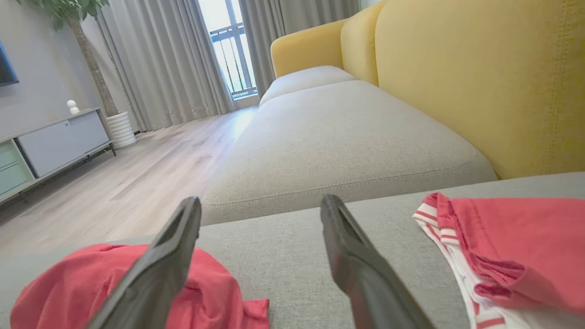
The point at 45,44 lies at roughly 2.55 m from the camera.
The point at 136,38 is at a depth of 3.36 m.
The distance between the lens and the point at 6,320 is 0.27 m.
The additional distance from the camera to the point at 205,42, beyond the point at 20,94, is 1.18 m.
